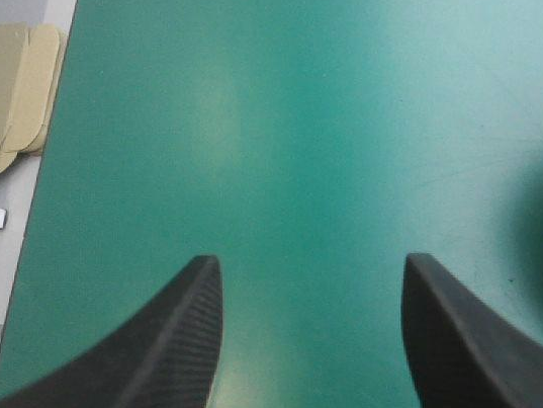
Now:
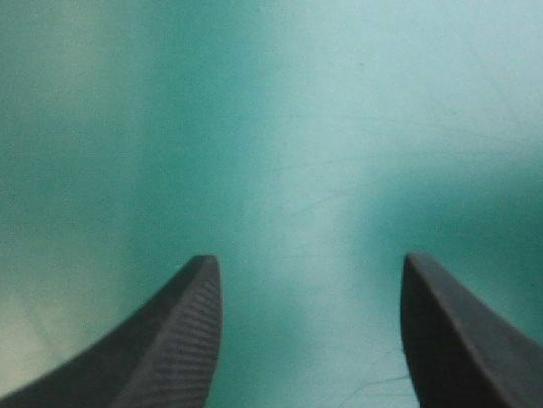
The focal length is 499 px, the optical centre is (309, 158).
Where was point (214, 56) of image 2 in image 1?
[303, 107]
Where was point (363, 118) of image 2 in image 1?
[414, 135]
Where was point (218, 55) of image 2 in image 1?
[306, 106]
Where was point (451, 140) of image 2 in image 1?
[487, 142]
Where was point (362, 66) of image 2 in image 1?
[411, 97]
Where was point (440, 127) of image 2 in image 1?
[477, 133]
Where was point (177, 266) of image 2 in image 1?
[288, 252]
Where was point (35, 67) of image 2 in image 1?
[194, 132]
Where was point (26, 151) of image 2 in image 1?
[192, 185]
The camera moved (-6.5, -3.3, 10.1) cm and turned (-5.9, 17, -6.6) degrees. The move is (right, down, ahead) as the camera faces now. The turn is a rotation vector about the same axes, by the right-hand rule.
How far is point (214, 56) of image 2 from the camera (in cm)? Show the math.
Same point in image 1: (303, 107)
Lens distortion: small
Without the rotation = (303, 107) rotated by (5.9, -17, 6.6) degrees = (158, 41)
Disparity in x = 158 - 214 = -56 px
Pixels from centre = 158 - 309 = -151 px
Depth = (focal length * move right - pixels from centre * move ahead) / disparity = (499 * (-6.5) - (-151) * 10.1) / (-56) = (-3243.5 - (-1525.1)) / (-56) = -1718.4 / (-56) = 30.7 cm
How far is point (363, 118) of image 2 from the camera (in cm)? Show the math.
Same point in image 1: (414, 135)
Lens distortion: small
Without the rotation = (414, 135) rotated by (5.9, -17, 6.6) degrees = (270, 87)
Disparity in x = 270 - 363 = -93 px
Pixels from centre = 270 - 309 = -39 px
Depth = (focal length * move right - pixels from centre * move ahead) / disparity = (499 * (-6.5) - (-39) * 10.1) / (-93) = (-3243.5 - (-393.9)) / (-93) = -2849.6 / (-93) = 30.6 cm
